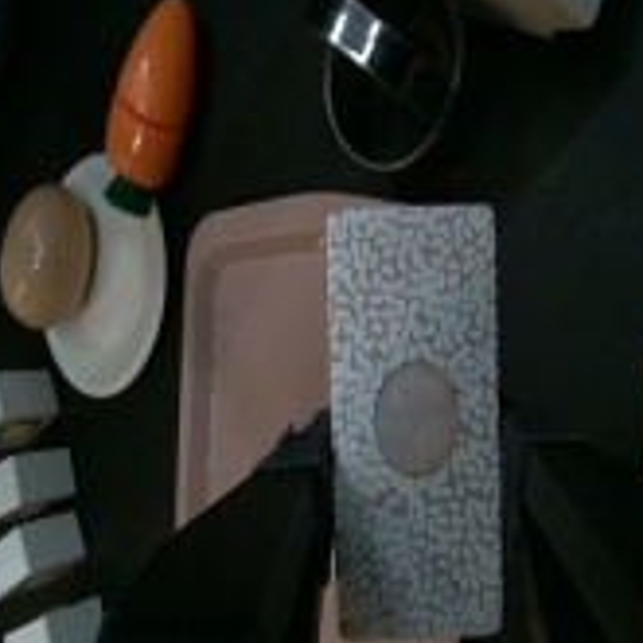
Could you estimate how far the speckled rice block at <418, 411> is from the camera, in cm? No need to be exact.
12 cm

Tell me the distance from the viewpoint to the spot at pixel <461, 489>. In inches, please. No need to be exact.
5 in

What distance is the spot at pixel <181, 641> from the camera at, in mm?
72 mm

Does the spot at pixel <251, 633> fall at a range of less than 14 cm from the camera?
yes

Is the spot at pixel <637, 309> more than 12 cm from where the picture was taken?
yes

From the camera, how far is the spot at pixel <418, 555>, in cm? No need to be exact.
12 cm

